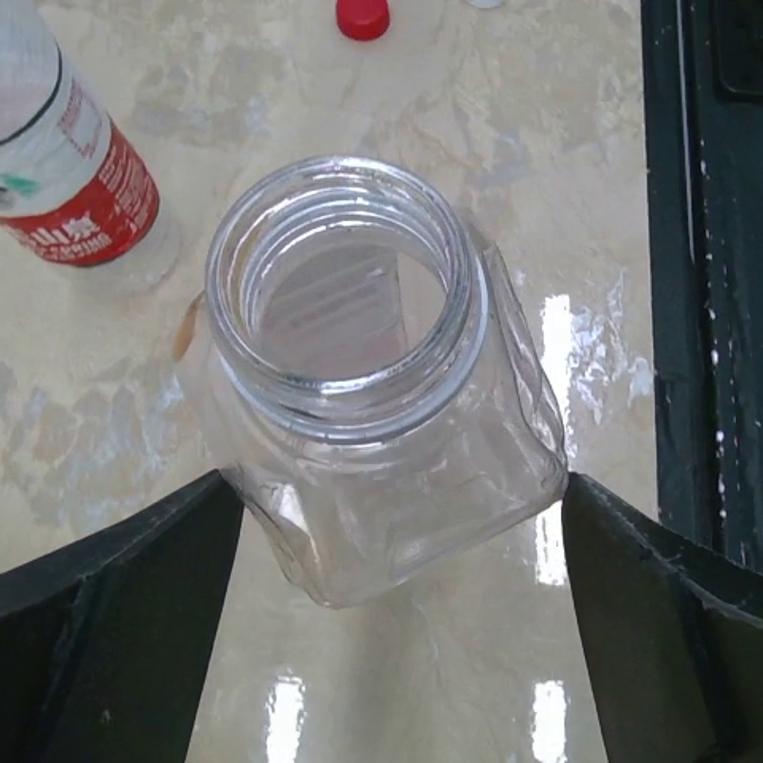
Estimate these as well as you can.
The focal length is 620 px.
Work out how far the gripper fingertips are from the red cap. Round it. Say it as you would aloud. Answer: thirty-two centimetres
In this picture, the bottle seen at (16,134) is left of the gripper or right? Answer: left
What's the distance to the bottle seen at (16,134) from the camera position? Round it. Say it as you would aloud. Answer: twenty centimetres
